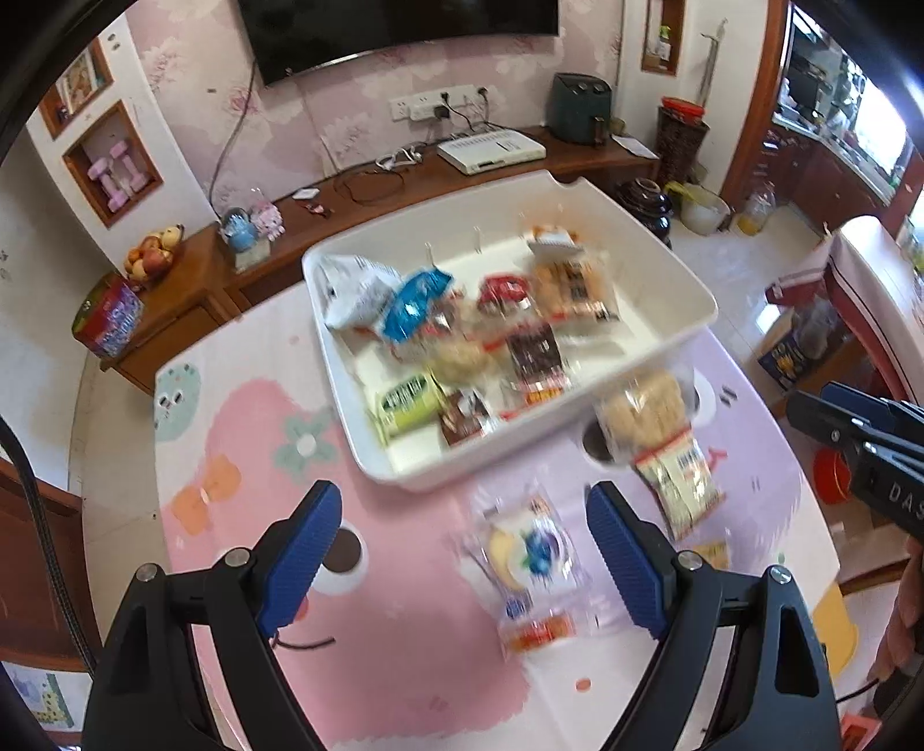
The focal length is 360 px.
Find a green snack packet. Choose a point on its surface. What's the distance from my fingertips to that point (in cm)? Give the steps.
Where the fingertips would meet: pixel (458, 484), depth ≈ 13.1 cm
Green snack packet: pixel (415, 402), depth ≈ 28.2 cm
Ahead = object depth - fingertip depth = 28.2 - 13.1 = 15.1 cm
Right of the fingertips ≈ -3.5 cm
Down from the fingertips ≈ -2.6 cm
Total distance = √(ahead² + right² + down²) = √(15.1² + (-3.5)² + (-2.6)²) = 15.7 cm
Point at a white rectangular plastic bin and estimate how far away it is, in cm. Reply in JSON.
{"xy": [473, 230], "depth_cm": 36.7}
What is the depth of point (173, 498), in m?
0.29
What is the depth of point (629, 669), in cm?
19.3
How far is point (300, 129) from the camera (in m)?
0.88
